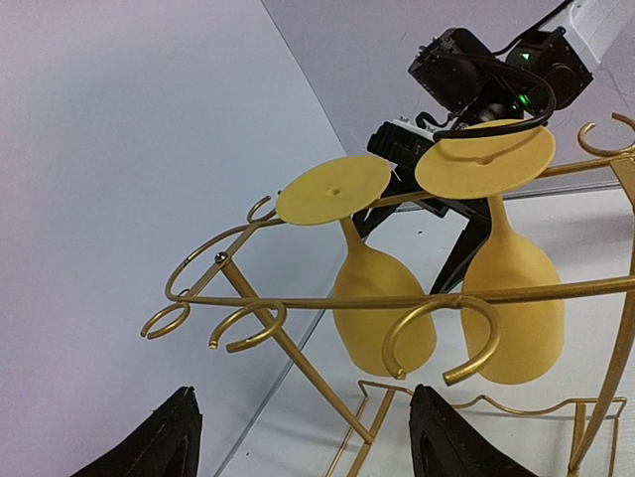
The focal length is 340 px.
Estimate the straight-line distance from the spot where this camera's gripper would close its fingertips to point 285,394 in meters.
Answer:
0.480

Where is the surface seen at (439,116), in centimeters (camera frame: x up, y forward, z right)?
(23.8, 63.7, 27.0)

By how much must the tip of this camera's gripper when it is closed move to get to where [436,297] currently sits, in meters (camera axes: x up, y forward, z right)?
(0.032, 0.008, 0.041)

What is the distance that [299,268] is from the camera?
0.647 m

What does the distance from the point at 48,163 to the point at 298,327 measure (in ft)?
1.636

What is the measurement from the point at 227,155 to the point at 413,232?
416mm

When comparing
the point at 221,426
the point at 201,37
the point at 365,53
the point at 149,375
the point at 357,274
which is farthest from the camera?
the point at 365,53

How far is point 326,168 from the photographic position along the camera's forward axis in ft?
0.759

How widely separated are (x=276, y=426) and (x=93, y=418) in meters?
0.274

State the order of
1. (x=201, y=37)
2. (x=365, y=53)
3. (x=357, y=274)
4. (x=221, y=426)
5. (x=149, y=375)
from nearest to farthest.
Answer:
(x=357, y=274) < (x=149, y=375) < (x=221, y=426) < (x=201, y=37) < (x=365, y=53)

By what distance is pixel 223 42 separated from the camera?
54.7 centimetres

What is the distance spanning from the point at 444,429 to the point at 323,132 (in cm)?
73.3

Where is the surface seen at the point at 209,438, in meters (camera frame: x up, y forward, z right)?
(-0.329, 0.454, -0.157)

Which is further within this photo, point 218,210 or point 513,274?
point 218,210

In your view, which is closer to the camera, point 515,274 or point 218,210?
point 515,274

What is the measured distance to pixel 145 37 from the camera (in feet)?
1.405

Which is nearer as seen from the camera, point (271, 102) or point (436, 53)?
point (436, 53)

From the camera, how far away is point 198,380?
46.1 centimetres

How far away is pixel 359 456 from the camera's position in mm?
362

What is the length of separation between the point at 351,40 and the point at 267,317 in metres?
0.598

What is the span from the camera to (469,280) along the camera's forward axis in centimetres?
19.4

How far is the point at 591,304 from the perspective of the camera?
13.69 inches

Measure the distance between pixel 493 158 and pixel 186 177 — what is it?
0.437 meters

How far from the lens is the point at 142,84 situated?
1.404 ft

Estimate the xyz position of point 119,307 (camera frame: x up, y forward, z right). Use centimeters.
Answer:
(-9.8, 38.8, -24.7)

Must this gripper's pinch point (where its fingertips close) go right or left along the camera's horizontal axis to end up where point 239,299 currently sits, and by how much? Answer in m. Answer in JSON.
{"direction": "left", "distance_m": 0.033}

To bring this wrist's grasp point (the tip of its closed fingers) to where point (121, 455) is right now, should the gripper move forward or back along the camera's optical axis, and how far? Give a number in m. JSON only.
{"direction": "back", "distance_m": 0.039}
